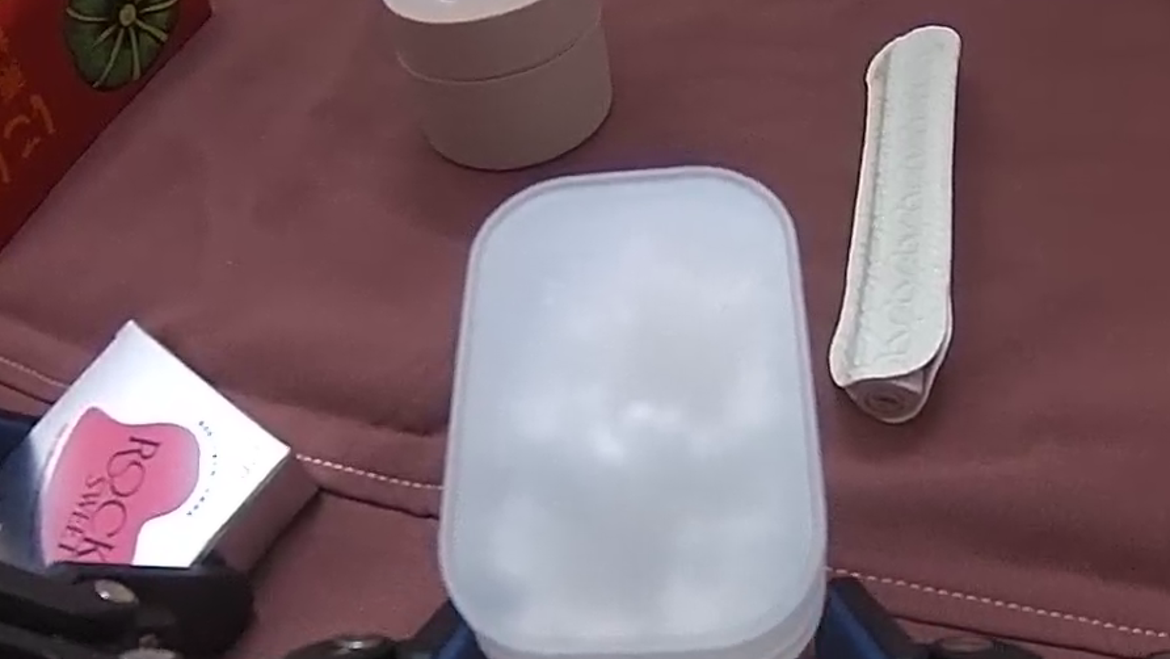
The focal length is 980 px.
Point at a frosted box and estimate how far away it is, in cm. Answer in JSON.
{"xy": [631, 415], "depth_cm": 10.3}
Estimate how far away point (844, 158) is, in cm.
24.7
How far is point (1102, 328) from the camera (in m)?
0.207
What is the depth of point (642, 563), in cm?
9.5
